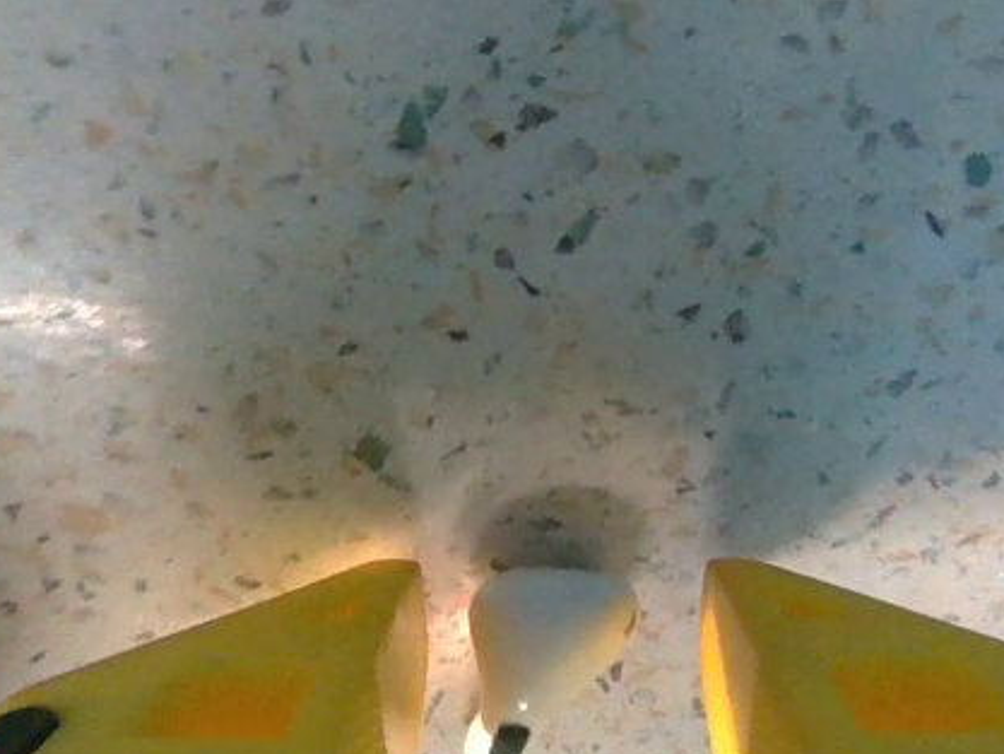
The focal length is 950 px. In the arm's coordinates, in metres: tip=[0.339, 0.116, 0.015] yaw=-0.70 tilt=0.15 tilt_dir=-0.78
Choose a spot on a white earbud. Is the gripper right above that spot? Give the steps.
White earbud: at (547, 629)
Where the gripper would land: (564, 608)
Offset right in the picture: about -0.003 m
Offset up in the picture: about 0.005 m (as if seen from straight overhead; perspective puts the point's pixel below the landing spot)
Picture right, in the arm's axes = (cos(yaw), sin(yaw)) = (cos(-0.70), sin(-0.70)) = (0.765, -0.644)
Picture up, in the arm's axes = (-sin(yaw), cos(yaw)) = (0.644, 0.765)
Move = offset right * picture right + offset up * picture up = -0.003 * (0.765, -0.644) + 0.005 * (0.644, 0.765) = (0.001, 0.006) m
Target = tip + move = (0.339, 0.116) + (0.001, 0.006) = (0.340, 0.122) m
Length of the move = sqrt(0.001^2 + 0.006^2) = 0.006 m
Lined up (within 0.02 m)? 0.006 < 0.02, so yes
